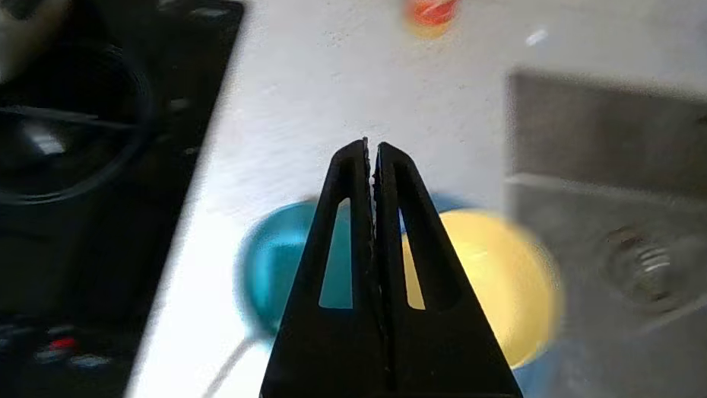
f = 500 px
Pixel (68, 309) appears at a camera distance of 0.388 metres.
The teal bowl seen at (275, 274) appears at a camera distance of 0.391 metres.
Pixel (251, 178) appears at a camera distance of 0.456 metres.
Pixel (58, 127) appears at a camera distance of 0.456 metres.
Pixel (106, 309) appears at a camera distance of 0.391 metres.
